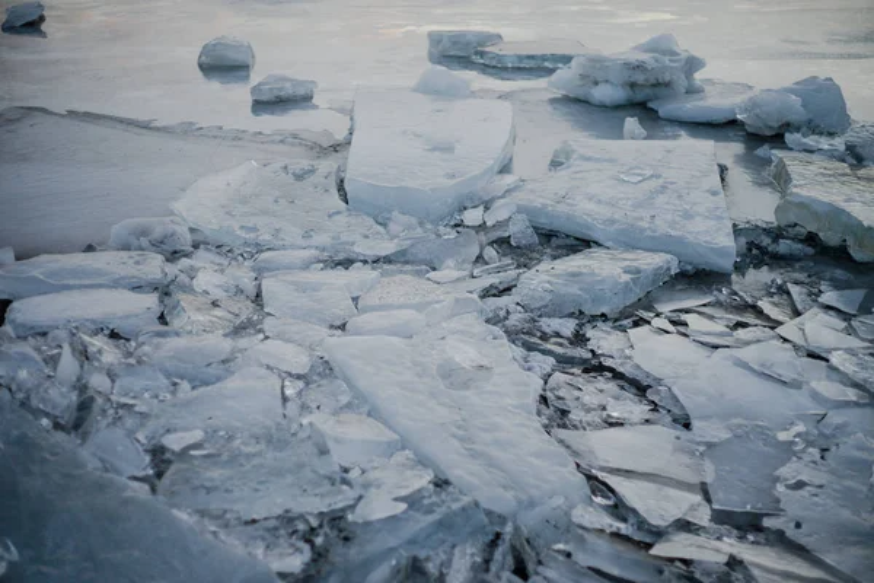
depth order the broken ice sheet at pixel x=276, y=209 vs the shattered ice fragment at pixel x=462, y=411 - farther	The broken ice sheet.
